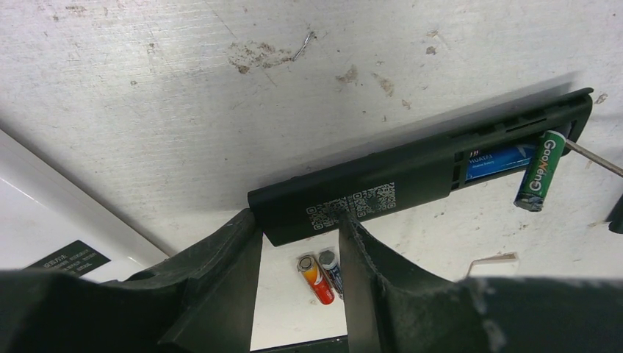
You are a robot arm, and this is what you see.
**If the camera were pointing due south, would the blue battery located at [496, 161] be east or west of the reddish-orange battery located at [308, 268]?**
West

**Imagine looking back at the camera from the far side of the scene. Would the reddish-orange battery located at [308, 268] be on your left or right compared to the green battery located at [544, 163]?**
Right

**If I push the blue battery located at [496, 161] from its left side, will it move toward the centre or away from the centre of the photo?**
Away from the centre

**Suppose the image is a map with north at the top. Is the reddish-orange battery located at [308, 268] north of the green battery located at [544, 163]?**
No

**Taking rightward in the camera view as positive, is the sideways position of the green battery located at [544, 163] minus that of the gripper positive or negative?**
Positive

